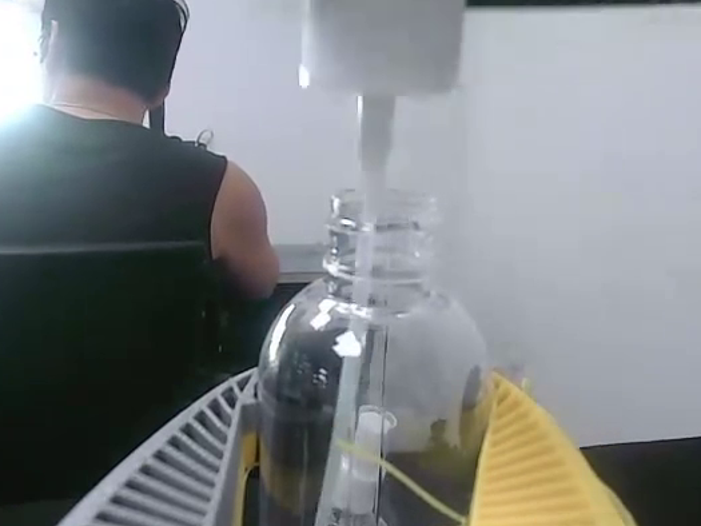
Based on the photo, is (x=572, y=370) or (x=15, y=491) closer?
(x=15, y=491)

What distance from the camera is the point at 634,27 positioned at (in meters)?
1.069

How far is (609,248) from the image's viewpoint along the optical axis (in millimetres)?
1142

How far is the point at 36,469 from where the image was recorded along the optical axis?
624mm

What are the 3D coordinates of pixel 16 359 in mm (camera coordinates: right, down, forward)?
(-325, 94, 593)

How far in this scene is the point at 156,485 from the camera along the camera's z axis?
9.1cm

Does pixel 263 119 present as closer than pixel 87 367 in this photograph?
No

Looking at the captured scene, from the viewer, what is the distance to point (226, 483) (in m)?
0.096

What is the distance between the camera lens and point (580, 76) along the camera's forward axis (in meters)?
1.135

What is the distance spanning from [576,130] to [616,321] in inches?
14.51

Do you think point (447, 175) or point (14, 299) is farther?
point (447, 175)

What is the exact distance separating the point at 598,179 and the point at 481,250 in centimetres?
28.3

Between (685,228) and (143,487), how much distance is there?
1.146m

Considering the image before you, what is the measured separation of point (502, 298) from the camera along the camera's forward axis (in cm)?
129.7

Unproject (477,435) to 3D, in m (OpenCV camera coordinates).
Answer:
(0.023, 0.031, 0.110)

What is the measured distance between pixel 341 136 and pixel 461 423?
1674 mm

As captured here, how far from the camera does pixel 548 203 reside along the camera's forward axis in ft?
3.950
